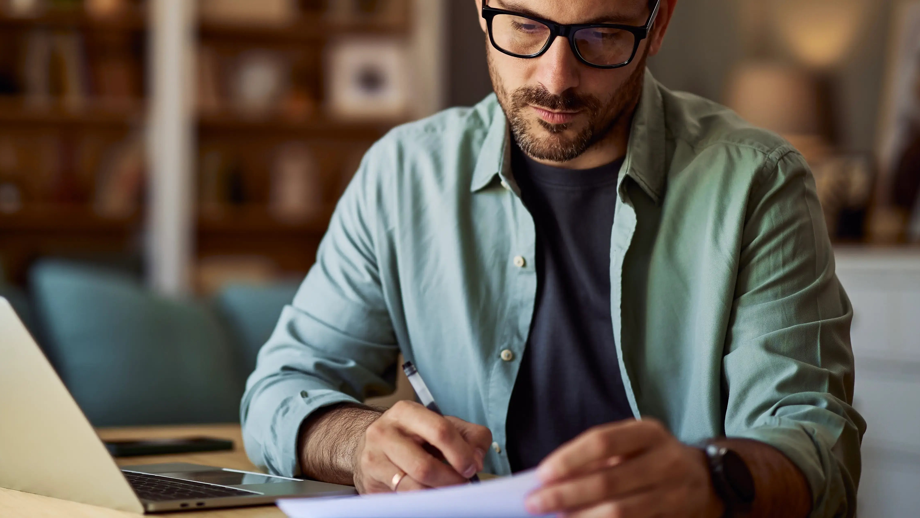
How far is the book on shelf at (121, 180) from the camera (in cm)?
510.2
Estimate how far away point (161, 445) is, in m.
1.406
